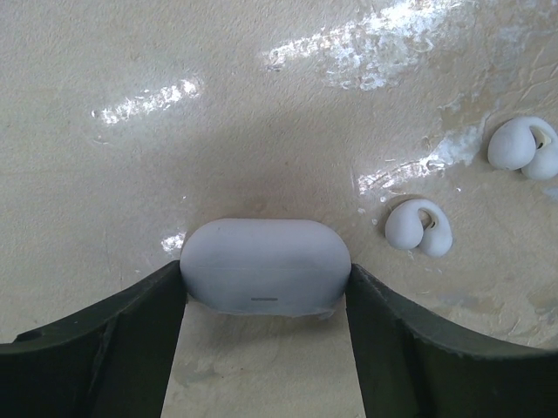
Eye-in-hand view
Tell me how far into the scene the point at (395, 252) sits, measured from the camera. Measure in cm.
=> I'd say 14.9 centimetres.
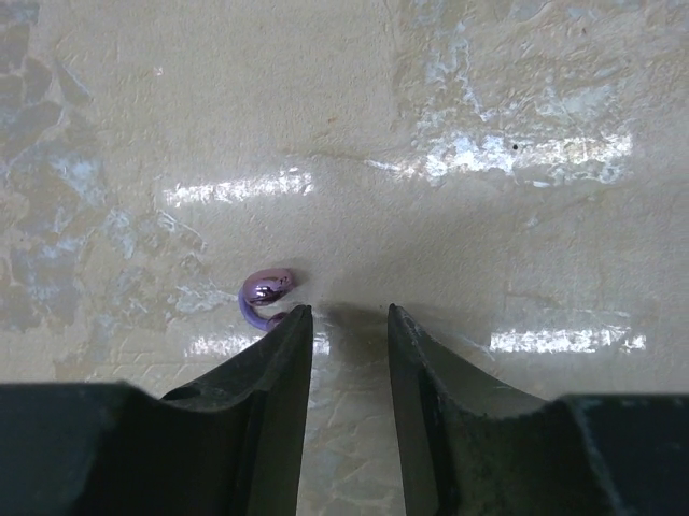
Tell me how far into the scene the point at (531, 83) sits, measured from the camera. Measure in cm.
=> I'd say 13.7 centimetres.
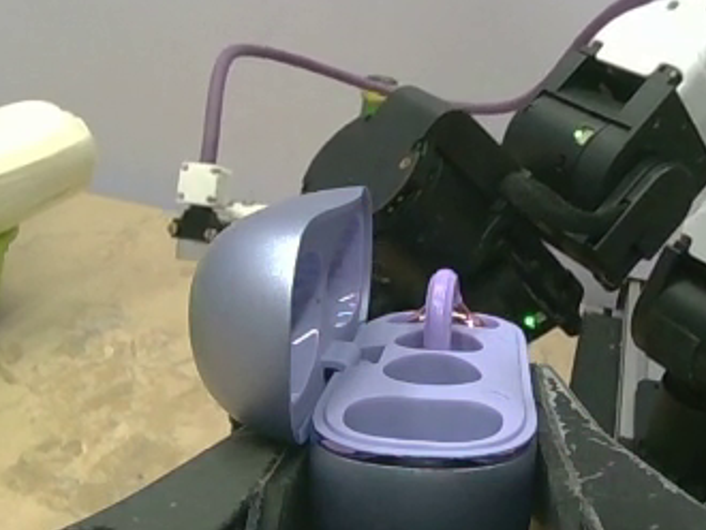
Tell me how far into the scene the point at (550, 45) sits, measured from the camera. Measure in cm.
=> I'd say 70.9 centimetres.
